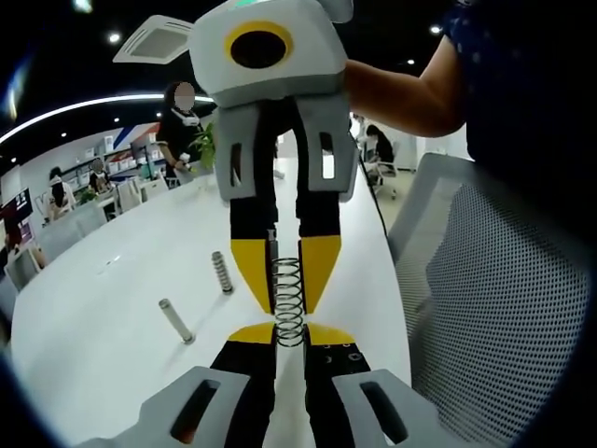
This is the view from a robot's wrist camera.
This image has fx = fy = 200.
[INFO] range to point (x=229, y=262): 29.9 cm
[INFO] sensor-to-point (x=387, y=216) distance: 221.5 cm
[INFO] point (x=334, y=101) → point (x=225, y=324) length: 22.3 cm
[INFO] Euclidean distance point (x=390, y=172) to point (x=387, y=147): 55.6 cm
